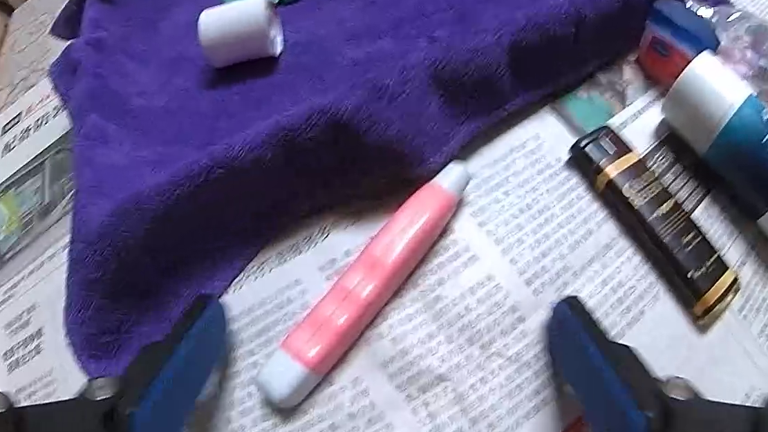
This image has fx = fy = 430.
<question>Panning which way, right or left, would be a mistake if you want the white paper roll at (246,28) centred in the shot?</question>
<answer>right</answer>
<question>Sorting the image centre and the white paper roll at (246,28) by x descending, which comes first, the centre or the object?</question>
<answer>the centre</answer>
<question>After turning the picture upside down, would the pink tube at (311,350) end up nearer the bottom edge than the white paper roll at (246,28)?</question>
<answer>no</answer>
